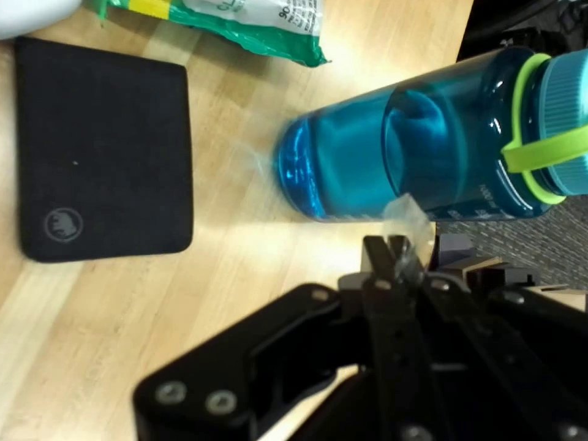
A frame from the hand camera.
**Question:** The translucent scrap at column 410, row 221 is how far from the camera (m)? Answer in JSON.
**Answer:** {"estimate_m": 0.156}

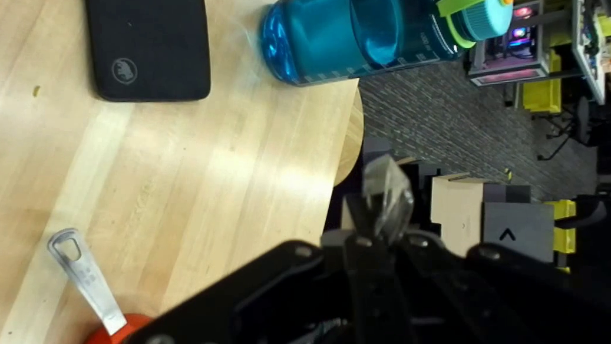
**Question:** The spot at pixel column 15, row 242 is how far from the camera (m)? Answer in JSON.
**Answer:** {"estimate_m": 0.264}

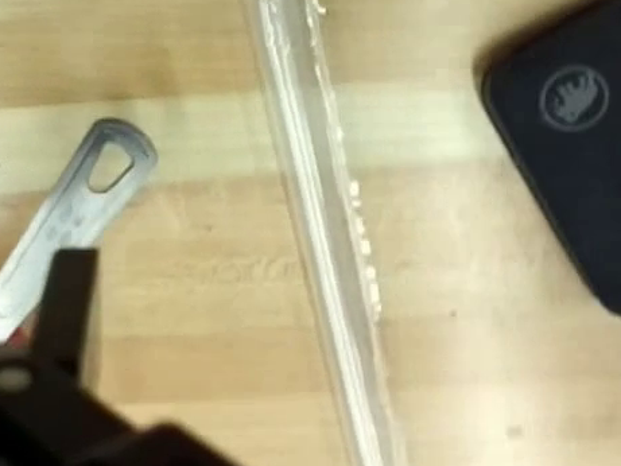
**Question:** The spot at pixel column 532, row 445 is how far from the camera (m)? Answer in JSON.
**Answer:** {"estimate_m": 0.348}

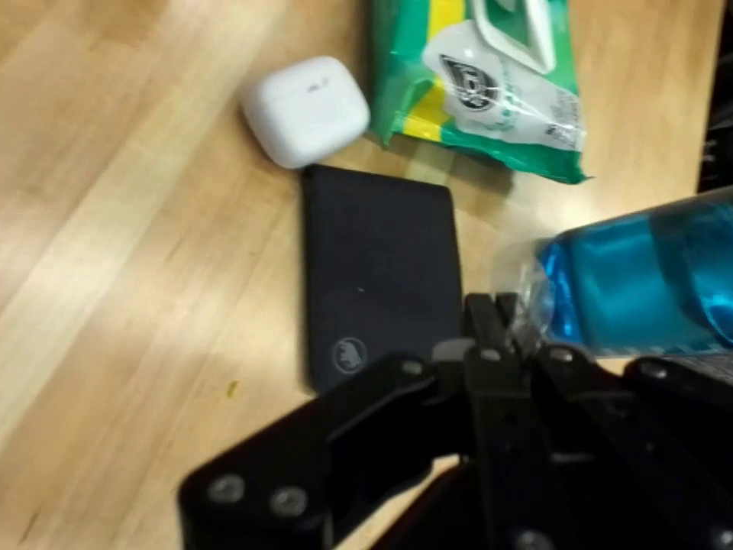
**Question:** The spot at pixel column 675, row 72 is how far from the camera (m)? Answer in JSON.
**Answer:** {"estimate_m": 0.548}

